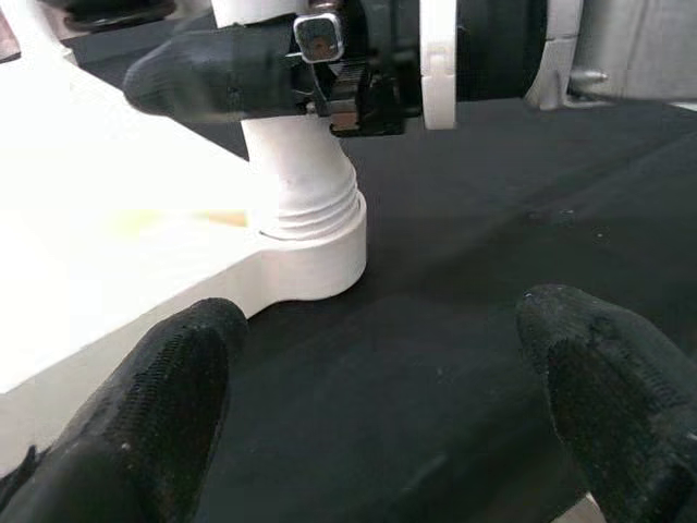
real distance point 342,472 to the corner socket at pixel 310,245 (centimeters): 10
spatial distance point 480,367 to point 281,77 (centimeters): 15
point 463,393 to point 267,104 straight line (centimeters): 15
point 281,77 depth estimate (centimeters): 14
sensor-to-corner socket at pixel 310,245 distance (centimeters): 22
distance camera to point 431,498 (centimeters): 17
